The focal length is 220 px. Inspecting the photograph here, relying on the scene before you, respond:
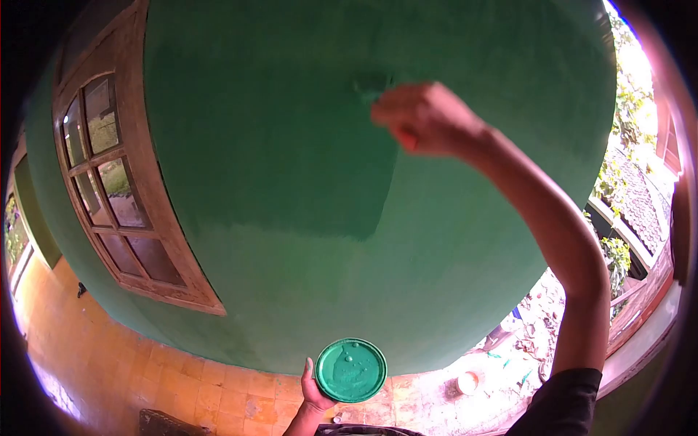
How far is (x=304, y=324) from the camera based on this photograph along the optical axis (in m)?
0.770

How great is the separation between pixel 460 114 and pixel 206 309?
3.208ft

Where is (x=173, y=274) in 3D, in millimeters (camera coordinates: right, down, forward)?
(-669, 174, 654)

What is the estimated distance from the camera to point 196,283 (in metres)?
0.625

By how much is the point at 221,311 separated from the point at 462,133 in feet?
3.009

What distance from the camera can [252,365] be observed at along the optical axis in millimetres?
1198

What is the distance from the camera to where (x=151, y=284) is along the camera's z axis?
2.211 feet

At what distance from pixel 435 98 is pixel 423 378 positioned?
5.459 ft

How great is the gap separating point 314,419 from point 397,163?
0.584m

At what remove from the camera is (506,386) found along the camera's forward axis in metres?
1.088

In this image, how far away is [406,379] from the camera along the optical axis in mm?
1265

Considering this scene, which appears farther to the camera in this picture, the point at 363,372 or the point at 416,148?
the point at 363,372

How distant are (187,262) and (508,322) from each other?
193.2 cm

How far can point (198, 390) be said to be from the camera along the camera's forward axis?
3.161ft

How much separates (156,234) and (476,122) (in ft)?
2.657

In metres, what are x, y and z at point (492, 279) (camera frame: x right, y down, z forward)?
(0.484, 0.166, 0.613)

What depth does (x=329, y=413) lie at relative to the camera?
105.6 cm

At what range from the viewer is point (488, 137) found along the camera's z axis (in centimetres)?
19.8

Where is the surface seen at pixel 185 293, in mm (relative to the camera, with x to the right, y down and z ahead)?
(-633, 252, 681)
